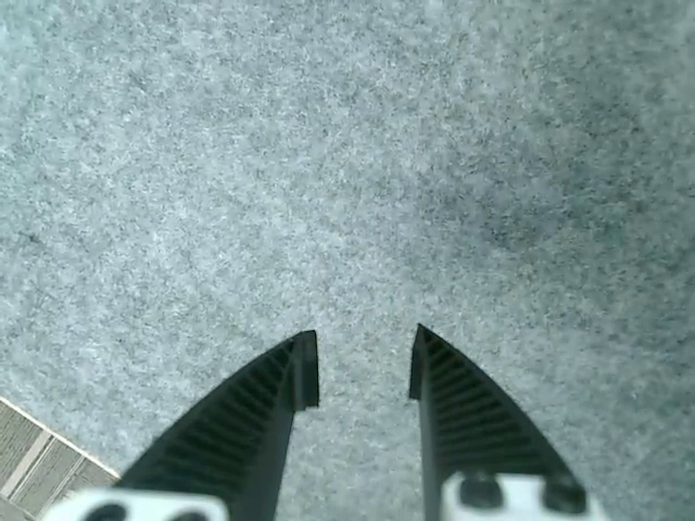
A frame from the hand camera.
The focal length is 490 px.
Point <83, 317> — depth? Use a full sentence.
The picture puts point <83, 317> at a depth of 21.5 centimeters.
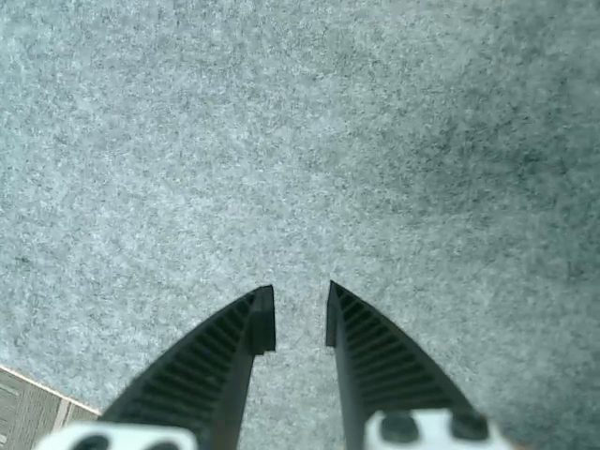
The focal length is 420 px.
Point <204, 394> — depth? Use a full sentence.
The picture puts point <204, 394> at a depth of 8.8 centimeters.
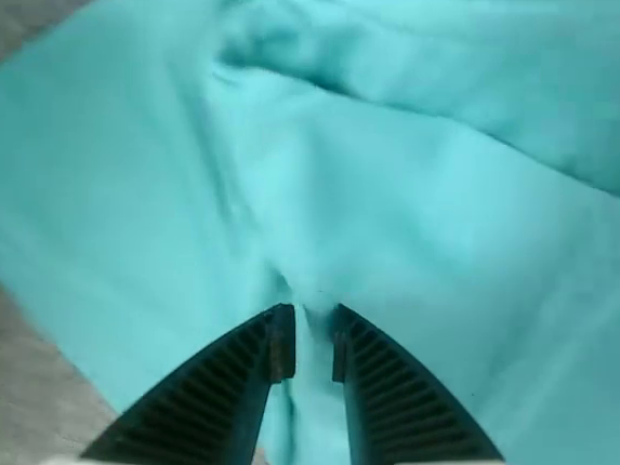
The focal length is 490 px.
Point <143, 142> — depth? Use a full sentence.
The picture puts point <143, 142> at a depth of 12.9 centimeters.
